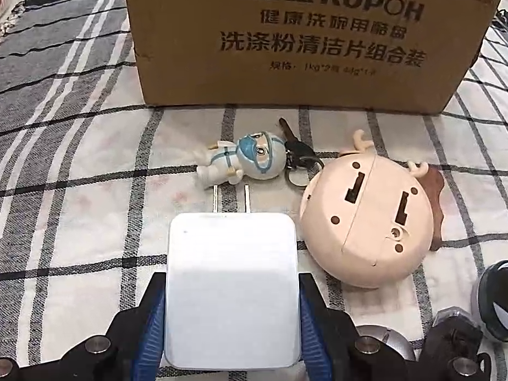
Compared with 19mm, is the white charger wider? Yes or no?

yes

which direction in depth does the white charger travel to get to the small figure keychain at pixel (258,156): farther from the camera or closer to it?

farther

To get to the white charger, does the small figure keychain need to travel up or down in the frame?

down

